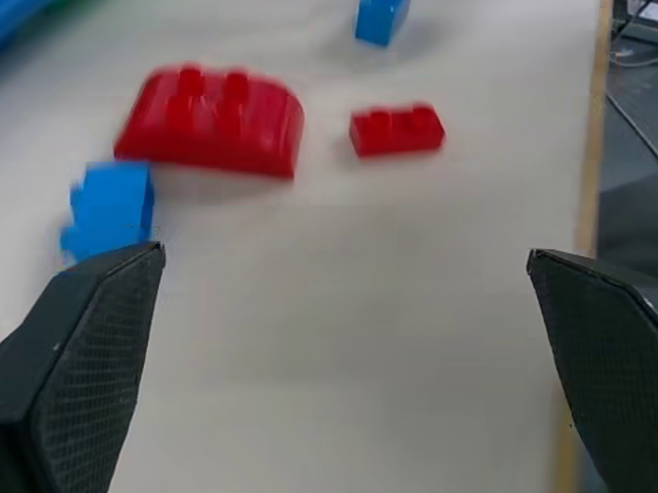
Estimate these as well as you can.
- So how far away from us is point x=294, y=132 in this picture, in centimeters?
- Roughly 18.8 centimeters
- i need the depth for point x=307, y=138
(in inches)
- Roughly 7.8 inches
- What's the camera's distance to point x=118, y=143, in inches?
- Roughly 7.1 inches
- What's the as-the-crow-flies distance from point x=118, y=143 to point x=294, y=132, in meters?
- Roughly 0.060 meters
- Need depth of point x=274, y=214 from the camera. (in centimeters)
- Roughly 17.8 centimeters
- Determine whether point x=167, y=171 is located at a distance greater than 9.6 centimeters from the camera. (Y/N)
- Y
